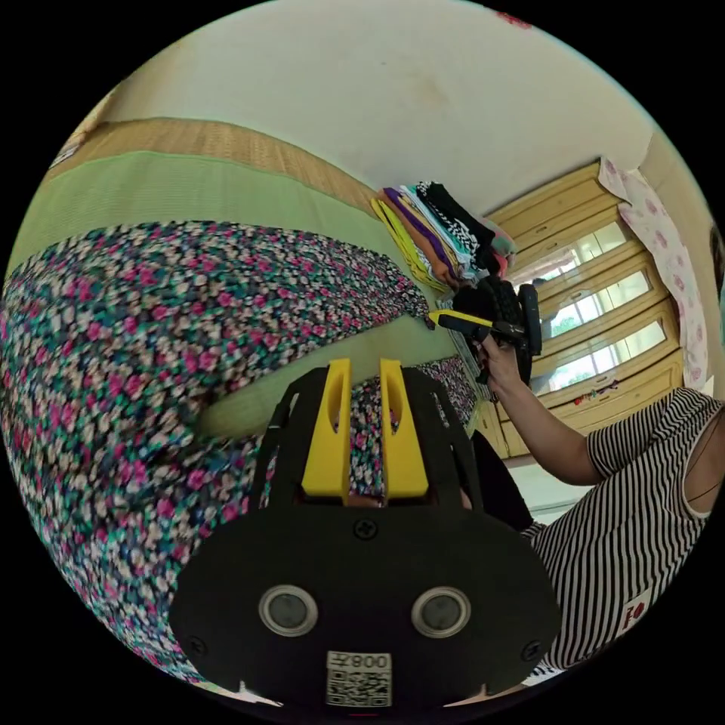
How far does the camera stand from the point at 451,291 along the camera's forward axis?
0.726 m

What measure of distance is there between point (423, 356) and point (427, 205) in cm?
50.5

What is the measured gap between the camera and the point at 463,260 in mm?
547

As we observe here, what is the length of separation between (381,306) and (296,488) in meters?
0.370

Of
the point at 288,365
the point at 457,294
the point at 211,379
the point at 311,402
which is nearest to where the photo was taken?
the point at 311,402

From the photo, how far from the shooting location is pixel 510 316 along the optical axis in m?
0.548

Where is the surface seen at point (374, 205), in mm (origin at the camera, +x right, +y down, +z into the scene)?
(34, -567, 612)

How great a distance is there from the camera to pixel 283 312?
0.764 ft

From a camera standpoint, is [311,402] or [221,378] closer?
[311,402]

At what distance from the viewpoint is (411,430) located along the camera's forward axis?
0.263 feet

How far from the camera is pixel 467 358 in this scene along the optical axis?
63.6cm

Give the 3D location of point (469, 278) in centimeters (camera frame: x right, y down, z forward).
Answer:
(39.1, -33.6, 69.7)

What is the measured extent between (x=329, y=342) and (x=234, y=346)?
12.1 cm

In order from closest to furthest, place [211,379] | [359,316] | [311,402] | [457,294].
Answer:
[311,402] → [211,379] → [359,316] → [457,294]

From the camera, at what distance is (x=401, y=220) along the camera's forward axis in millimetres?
608

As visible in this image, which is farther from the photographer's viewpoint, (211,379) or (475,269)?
(475,269)

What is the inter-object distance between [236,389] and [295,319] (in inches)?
4.35

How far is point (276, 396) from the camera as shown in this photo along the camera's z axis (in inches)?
7.95

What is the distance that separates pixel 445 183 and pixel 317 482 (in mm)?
1254

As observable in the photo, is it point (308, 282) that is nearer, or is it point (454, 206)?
point (308, 282)

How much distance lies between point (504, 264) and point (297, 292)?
1.063 m

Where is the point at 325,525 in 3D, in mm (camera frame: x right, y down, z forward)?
(-10, 42, 47)

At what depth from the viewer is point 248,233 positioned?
225 millimetres
